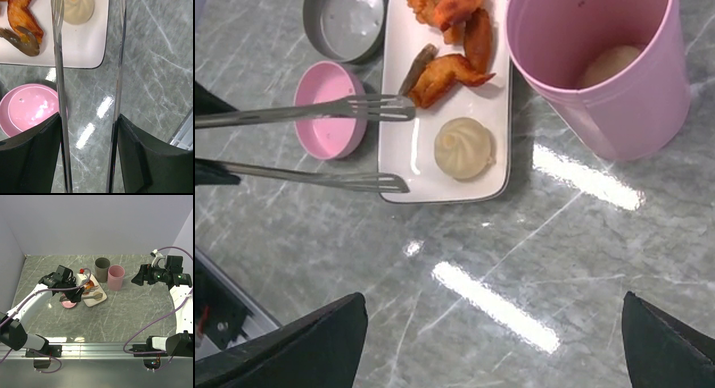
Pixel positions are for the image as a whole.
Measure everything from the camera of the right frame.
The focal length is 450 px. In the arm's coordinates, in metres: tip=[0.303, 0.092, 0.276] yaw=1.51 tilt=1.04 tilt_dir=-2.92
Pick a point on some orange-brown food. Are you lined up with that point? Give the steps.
Orange-brown food: at (444, 78)
Going straight down, the gripper lands at: (634, 298)
Offset right in the picture ≈ -0.176 m
Offset up in the picture ≈ 0.223 m
Picture right, in the arm's axes = (cos(yaw), sin(yaw)) = (cos(1.51), sin(1.51)) = (0.061, 0.998)
Picture up, in the arm's axes = (-sin(yaw), cos(yaw)) = (-0.998, 0.061)
Move = offset right · picture right + offset up · picture up = -0.176 · (0.061, 0.998) + 0.223 · (-0.998, 0.061) = (-0.233, -0.162) m
Target = tip + move = (0.303, 0.092) + (-0.233, -0.162) = (0.070, -0.070) m
Length of the move = √((-0.233)² + (-0.162)²) = 0.284 m
Lined up (within 0.02 m)? 0.284 ≥ 0.02, so no
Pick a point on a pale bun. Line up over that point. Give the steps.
Pale bun: at (613, 61)
Going straight down, the gripper lands at: (634, 298)
Offset right in the picture ≈ -0.009 m
Offset up in the picture ≈ 0.211 m
Picture right, in the arm's axes = (cos(yaw), sin(yaw)) = (cos(1.51), sin(1.51)) = (0.061, 0.998)
Picture up, in the arm's axes = (-sin(yaw), cos(yaw)) = (-0.998, 0.061)
Move = offset right · picture right + offset up · picture up = -0.009 · (0.061, 0.998) + 0.211 · (-0.998, 0.061) = (-0.211, 0.004) m
Target = tip + move = (0.303, 0.092) + (-0.211, 0.004) = (0.092, 0.096) m
Length of the move = √((-0.211)² + 0.004²) = 0.211 m
Already lined up (within 0.02 m)? 0.211 ≥ 0.02, so no
